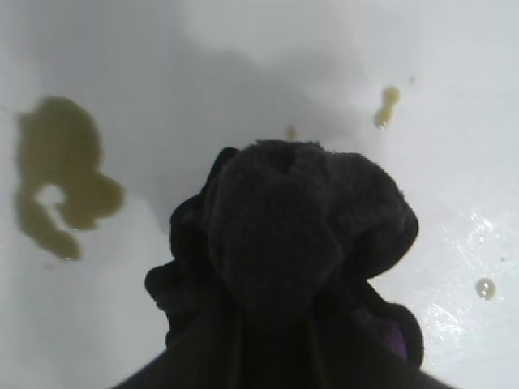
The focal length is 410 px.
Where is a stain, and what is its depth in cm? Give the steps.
Location: (59, 174)
Endpoints: (69, 258), (71, 100)
Apparent span = √((71 - 69)² + (258 - 100)²) = 158 px
True span ≈ 7.8 cm
Distance = focal length · true span / apparent span = 410 · 7.8 / 158 = 20.2 cm
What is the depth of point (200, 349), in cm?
7.5
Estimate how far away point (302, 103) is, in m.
0.173
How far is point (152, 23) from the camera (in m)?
0.172
